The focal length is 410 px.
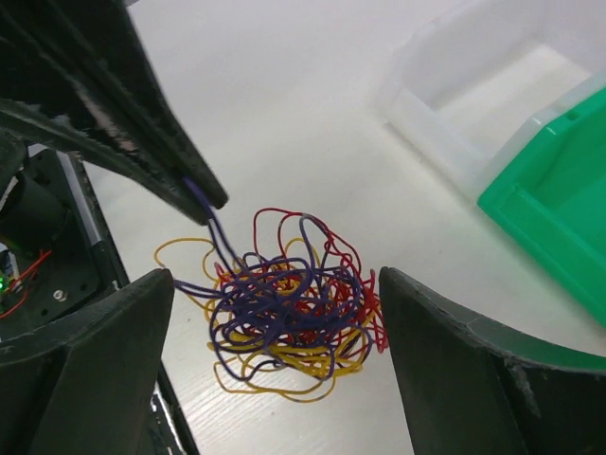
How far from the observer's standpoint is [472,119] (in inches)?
14.27

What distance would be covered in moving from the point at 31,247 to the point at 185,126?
187 mm

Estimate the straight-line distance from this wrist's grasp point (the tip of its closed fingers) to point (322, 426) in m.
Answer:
0.175

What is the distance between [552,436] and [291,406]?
24.9 centimetres

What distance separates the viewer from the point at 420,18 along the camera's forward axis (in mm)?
430

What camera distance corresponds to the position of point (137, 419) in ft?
0.360

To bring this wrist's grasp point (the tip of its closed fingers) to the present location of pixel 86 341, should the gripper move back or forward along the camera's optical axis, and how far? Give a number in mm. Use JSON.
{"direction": "back", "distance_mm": 69}

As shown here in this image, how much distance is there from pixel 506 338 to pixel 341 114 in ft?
1.095

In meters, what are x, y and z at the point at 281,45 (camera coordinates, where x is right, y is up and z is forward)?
(-0.024, 0.199, 0.448)

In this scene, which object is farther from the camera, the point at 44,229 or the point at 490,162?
the point at 44,229

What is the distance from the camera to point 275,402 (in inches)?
11.37

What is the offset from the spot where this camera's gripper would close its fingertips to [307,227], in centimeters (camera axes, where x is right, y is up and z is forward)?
(1.4, 1.7, 19.6)

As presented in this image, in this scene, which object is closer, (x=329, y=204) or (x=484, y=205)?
(x=484, y=205)

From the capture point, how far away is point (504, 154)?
28.0 centimetres

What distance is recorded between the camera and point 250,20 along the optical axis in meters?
0.477

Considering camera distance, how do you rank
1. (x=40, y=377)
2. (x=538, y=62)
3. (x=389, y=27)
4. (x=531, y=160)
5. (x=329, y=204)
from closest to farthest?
1. (x=40, y=377)
2. (x=531, y=160)
3. (x=329, y=204)
4. (x=538, y=62)
5. (x=389, y=27)

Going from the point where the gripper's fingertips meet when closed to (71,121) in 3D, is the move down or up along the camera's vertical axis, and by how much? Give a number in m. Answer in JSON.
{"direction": "up", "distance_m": 0.041}

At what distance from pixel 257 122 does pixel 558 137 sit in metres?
0.255

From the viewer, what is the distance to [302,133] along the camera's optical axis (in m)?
0.391

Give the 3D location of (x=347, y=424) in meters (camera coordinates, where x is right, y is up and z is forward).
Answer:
(0.030, -0.132, 0.275)

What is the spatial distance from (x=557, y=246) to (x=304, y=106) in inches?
9.76

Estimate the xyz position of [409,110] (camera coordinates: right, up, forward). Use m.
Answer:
(0.084, 0.093, 0.332)

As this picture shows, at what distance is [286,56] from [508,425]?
434 mm

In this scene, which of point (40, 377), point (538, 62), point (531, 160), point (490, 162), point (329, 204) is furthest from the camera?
point (538, 62)

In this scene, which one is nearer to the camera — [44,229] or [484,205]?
[484,205]

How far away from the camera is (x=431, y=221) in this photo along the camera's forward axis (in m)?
0.329

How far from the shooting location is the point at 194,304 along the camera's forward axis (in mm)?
331
